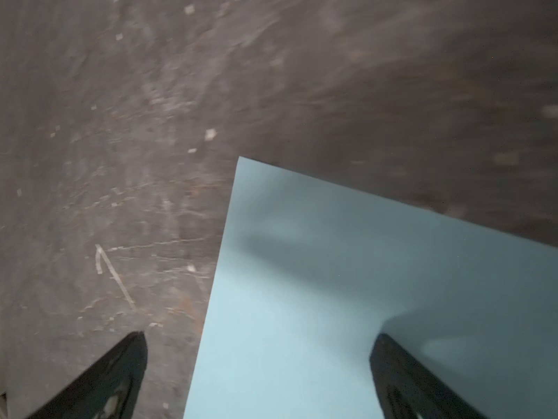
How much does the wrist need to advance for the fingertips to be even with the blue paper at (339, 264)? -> roughly 19 millimeters
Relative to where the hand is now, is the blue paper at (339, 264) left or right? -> right
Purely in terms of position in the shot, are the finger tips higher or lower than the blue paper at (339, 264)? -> lower
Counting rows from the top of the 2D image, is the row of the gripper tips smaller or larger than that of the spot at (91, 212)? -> larger
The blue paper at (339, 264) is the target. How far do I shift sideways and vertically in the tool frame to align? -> 36 millimeters to the right, 22 millimeters up
